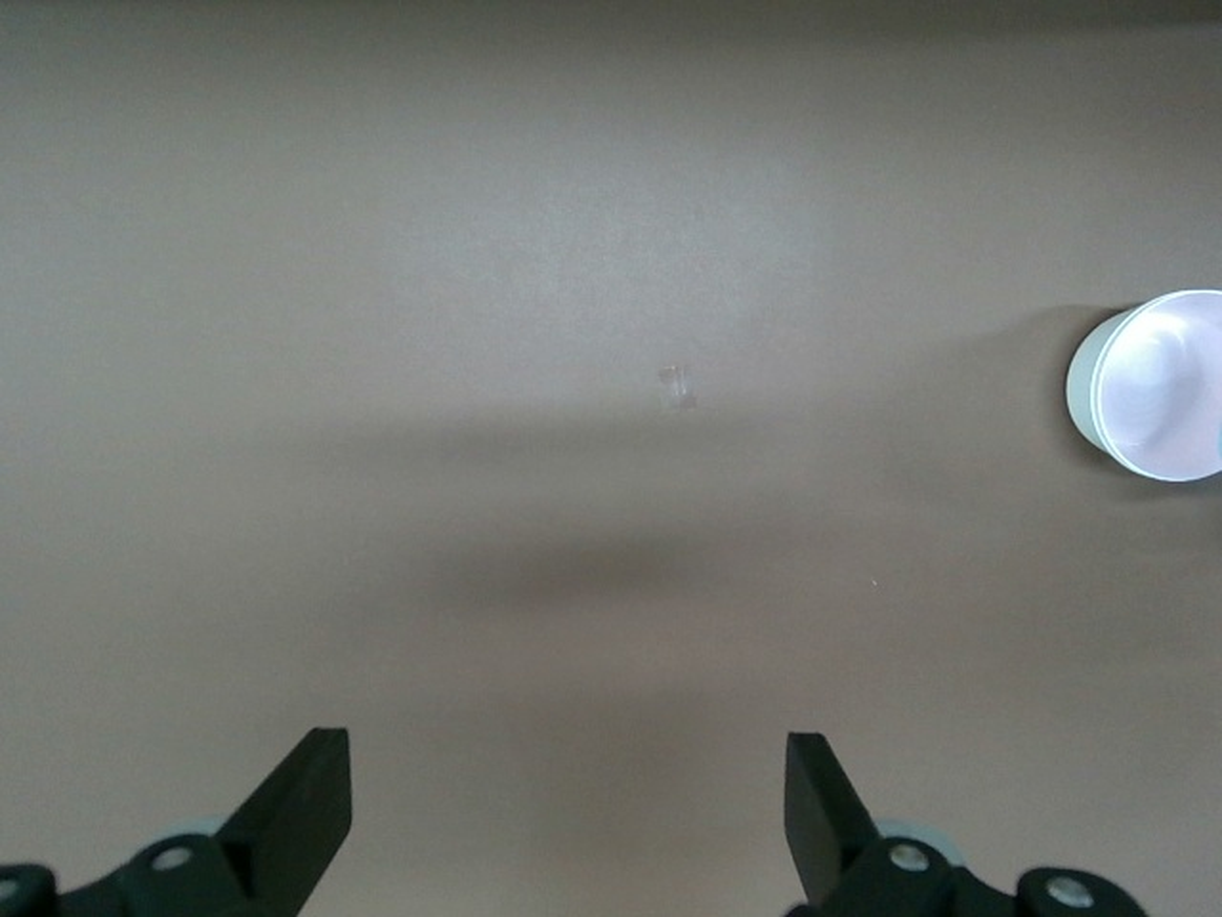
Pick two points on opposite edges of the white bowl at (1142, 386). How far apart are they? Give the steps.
Actual size ≈ 11.1 cm
Opposite edges: (1143, 306), (1143, 474)
Apparent size = 474 - 306 = 168 px
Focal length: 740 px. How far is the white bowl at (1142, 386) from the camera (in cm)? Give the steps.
Distance from the camera = focal length * actual size / apparent size = 740 * 11.1 / 168 = 48.9 cm
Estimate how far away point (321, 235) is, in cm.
47.8
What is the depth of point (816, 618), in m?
0.536
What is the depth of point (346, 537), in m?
0.515
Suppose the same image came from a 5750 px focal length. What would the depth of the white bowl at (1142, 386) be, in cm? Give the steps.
Distance from the camera = focal length * actual size / apparent size = 5750 * 11.1 / 168 = 379.9 cm
